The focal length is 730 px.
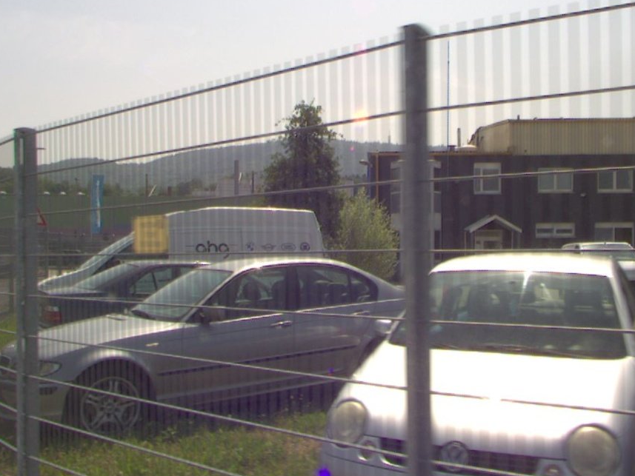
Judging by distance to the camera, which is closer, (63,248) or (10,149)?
(63,248)

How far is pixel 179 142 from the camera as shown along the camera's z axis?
2869 mm

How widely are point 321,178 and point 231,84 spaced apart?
3863 centimetres

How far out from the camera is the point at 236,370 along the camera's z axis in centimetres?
629

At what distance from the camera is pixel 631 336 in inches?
153

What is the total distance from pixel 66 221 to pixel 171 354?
277cm

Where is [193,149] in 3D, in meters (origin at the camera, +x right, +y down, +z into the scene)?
(-0.47, -0.33, 2.82)

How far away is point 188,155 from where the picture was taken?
286 cm

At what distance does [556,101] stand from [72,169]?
2.32m

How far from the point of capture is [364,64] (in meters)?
2.28

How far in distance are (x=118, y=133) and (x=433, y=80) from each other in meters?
1.58

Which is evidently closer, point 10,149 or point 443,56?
point 443,56

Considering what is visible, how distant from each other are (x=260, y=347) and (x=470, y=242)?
15.1ft

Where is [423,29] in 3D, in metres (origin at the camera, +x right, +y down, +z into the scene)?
(0.30, -0.57, 2.08)

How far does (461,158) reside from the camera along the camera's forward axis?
128ft

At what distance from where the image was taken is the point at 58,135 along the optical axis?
353cm

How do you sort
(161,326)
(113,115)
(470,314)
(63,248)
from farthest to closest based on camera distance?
(161,326), (63,248), (113,115), (470,314)

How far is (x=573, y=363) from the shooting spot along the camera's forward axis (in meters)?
3.76

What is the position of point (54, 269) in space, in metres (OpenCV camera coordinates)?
(-1.29, 0.15, 3.60)

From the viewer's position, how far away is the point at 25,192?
3798 mm

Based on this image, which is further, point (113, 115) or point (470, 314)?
point (113, 115)

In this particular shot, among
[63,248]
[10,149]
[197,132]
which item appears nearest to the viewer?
[197,132]

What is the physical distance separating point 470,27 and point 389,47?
0.81 ft
